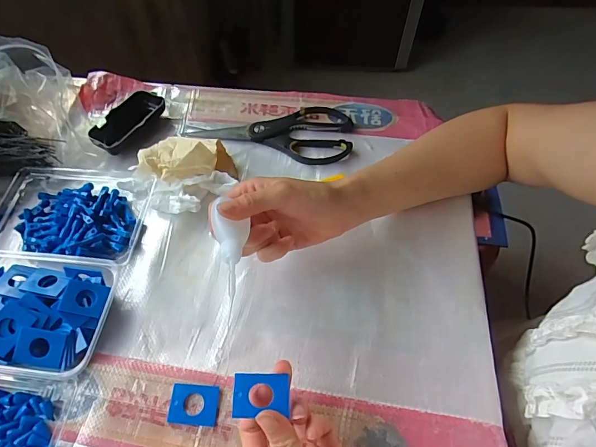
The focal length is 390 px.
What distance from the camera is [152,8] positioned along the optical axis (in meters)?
1.247

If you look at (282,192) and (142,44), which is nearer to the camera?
(282,192)

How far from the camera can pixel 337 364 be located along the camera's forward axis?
0.353m

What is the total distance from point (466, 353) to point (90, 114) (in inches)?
22.17

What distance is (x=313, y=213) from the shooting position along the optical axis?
35.2 centimetres

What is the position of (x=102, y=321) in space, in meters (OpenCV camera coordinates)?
(-0.184, 0.092, 0.349)

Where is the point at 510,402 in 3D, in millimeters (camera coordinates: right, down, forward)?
(200, 171, 391)

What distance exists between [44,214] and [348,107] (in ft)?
1.375

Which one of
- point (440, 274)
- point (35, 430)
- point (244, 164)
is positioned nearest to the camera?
point (35, 430)

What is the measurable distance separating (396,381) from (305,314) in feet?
0.319

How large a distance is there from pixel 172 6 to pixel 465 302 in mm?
1360

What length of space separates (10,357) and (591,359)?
462 mm

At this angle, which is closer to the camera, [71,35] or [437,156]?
[437,156]

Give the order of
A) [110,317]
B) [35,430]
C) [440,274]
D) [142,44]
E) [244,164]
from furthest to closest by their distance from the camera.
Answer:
[142,44], [244,164], [440,274], [110,317], [35,430]

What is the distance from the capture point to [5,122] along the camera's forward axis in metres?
0.484

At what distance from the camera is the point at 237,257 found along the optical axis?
0.304 metres

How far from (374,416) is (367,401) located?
0.012 meters

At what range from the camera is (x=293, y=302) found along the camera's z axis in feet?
1.267

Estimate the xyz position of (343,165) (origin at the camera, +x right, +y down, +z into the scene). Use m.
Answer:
(0.056, -0.073, 0.493)

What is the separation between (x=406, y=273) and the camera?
16.25 inches

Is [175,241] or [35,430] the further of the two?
[175,241]

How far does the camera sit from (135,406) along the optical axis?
32.6cm

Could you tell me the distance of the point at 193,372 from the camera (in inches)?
13.53
